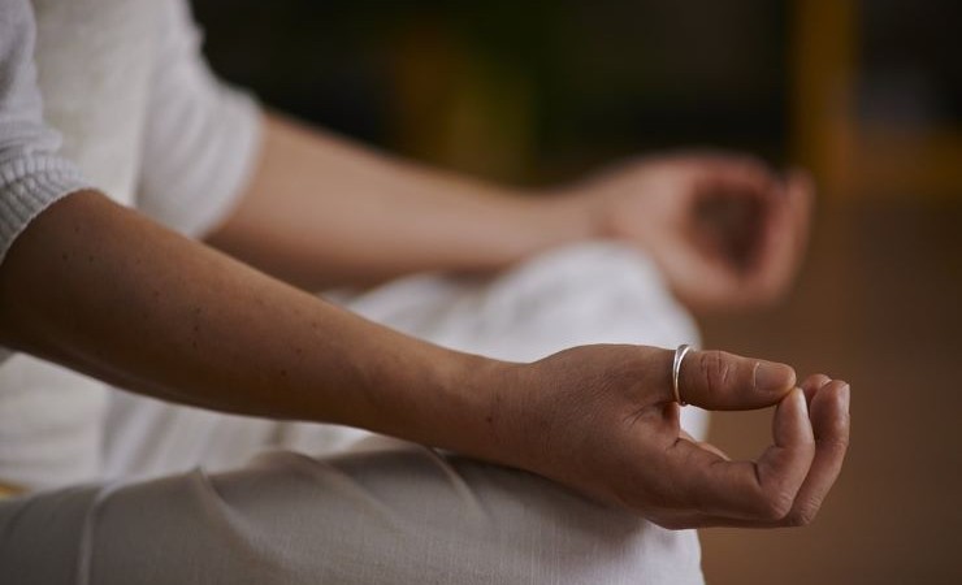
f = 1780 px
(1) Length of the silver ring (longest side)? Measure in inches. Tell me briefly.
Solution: Best guess, 0.8 inches.
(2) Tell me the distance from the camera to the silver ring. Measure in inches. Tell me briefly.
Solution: Roughly 25.6 inches from the viewpoint.
